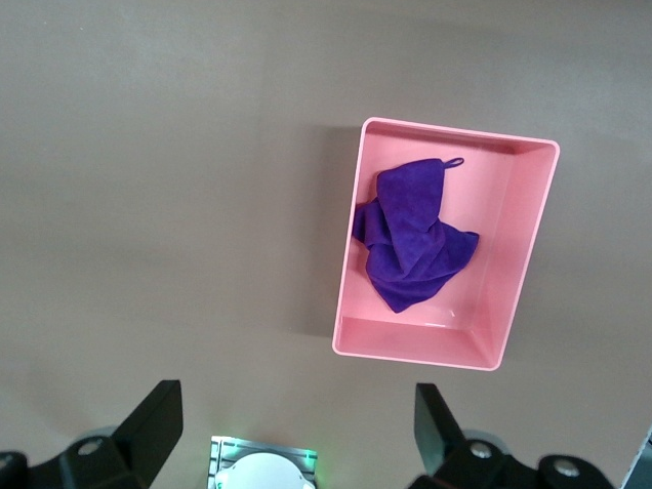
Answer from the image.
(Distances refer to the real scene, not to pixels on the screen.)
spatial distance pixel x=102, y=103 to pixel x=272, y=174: 258 mm.
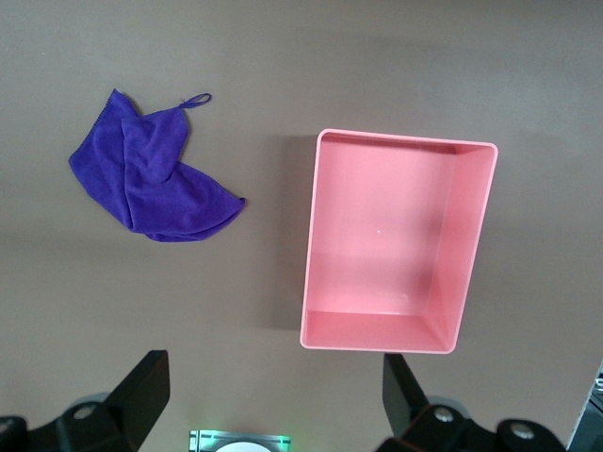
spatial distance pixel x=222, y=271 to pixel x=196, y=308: 84 mm.
